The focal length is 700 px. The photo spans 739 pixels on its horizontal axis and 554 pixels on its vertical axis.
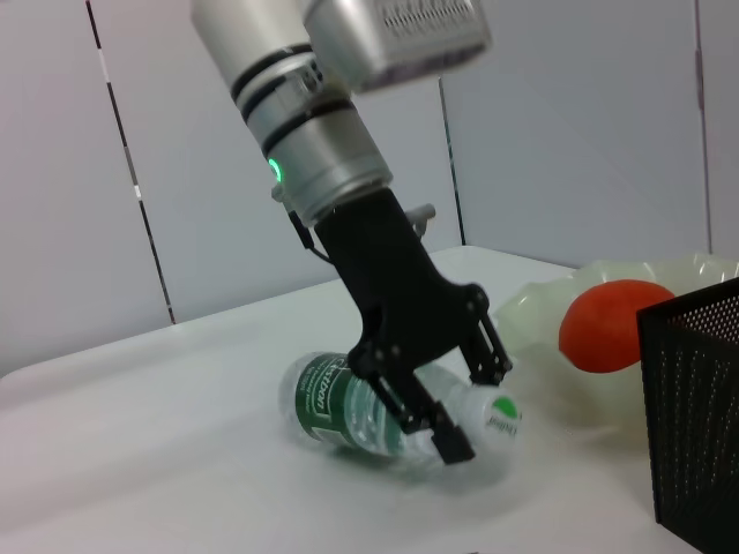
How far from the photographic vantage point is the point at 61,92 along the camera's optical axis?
30.53 inches

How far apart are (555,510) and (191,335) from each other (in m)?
0.525

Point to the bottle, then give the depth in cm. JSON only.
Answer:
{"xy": [352, 407], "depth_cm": 40.7}

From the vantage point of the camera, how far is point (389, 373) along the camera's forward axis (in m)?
0.330

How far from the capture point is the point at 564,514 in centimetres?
35.9

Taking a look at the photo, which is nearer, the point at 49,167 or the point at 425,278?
the point at 425,278

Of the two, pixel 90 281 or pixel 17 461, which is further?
pixel 90 281

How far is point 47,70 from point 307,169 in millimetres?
559

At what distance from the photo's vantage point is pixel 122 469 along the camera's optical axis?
1.640ft

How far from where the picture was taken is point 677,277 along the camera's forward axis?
55.3 cm

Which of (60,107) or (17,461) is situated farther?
(60,107)

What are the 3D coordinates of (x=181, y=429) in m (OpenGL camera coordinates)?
(-0.153, -0.118, -0.548)

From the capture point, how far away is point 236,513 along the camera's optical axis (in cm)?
41.6

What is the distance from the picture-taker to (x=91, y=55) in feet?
2.555

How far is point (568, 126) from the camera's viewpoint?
0.728 meters

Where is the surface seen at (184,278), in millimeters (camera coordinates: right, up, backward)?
(-238, 0, -862)

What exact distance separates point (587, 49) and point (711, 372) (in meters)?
0.480

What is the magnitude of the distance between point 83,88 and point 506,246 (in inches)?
20.86
